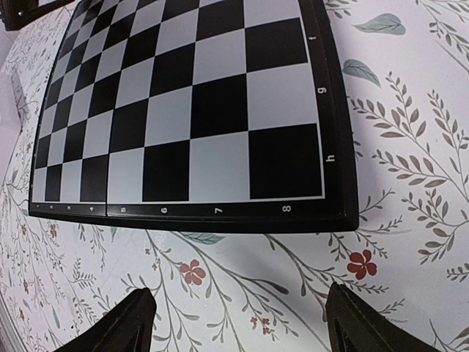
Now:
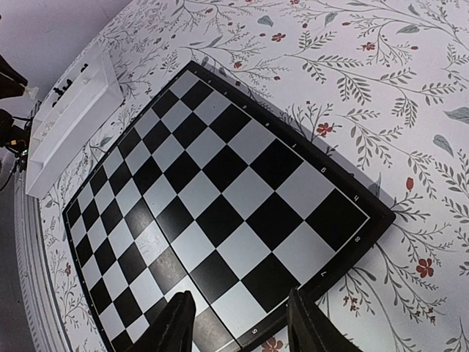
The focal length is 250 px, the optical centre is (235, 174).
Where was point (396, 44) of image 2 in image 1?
out of view
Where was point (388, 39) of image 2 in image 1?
out of view
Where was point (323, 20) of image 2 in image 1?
out of view
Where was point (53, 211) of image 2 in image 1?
out of view
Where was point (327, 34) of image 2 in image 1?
out of view
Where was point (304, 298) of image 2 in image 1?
on the gripper
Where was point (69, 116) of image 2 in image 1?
out of view
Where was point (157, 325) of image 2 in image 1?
on the gripper
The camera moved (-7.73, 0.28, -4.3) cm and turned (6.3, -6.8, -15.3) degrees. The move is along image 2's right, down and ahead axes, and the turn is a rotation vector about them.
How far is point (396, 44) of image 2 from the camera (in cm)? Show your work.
In image 1: out of view, so can't triangulate
Depth ≈ 19.9 cm
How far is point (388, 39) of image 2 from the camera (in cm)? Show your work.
In image 1: out of view, so can't triangulate
Depth ≈ 20.5 cm
